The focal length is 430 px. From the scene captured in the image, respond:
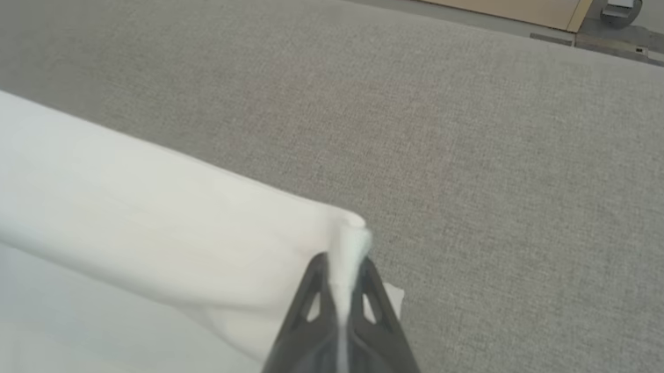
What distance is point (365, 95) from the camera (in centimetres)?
28.4

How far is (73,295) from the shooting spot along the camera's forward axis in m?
0.227

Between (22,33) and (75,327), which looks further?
(22,33)

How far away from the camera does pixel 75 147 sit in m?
0.125

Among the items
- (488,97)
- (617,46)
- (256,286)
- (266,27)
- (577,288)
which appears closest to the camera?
(256,286)

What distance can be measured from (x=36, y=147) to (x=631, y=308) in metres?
0.252

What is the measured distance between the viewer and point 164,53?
318mm

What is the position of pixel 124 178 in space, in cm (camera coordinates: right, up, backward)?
(-5.8, 0.2, -12.1)

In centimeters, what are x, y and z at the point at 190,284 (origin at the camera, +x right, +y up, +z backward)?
(-3.8, -2.7, -11.5)

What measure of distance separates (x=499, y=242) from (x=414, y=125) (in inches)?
3.43

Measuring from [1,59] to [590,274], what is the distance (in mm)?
428

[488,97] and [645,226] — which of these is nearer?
[645,226]

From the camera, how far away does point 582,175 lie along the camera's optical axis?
243 millimetres

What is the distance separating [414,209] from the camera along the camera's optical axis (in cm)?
23.7

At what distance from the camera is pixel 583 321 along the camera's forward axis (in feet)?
0.658

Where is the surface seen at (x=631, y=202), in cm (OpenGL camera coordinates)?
(16.2, -0.9, -23.3)

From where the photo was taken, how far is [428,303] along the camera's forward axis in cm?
21.0

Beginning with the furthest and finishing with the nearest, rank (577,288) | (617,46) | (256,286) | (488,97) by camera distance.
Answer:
(617,46) → (488,97) → (577,288) → (256,286)

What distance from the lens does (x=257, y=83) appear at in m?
0.294

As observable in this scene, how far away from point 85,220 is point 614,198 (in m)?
0.250

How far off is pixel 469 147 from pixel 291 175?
10.5 centimetres

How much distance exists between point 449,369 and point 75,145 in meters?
0.175

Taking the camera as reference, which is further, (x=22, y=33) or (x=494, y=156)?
(x=22, y=33)
